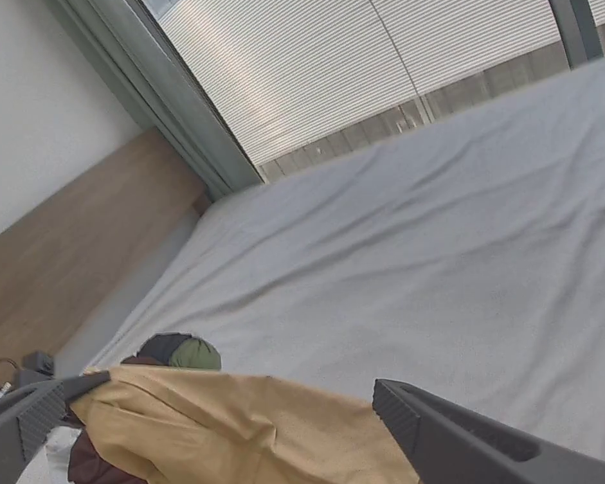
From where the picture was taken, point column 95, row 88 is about 1.195 metres away.
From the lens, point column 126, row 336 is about 0.889 metres away.
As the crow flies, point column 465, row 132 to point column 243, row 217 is 0.796 metres.
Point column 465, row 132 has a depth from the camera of 0.919 metres.
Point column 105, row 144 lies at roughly 1.194 metres from the camera.
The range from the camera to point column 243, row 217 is 1.234 metres.
